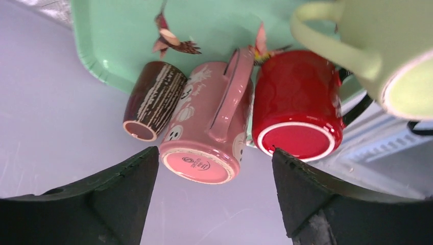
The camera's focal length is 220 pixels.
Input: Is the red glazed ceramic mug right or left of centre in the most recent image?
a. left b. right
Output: b
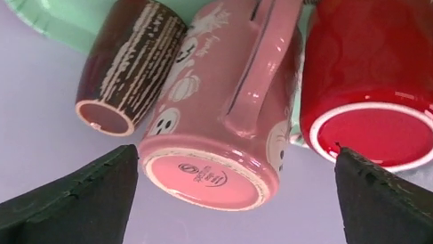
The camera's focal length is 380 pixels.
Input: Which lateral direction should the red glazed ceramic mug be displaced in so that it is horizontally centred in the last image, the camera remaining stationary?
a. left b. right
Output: a
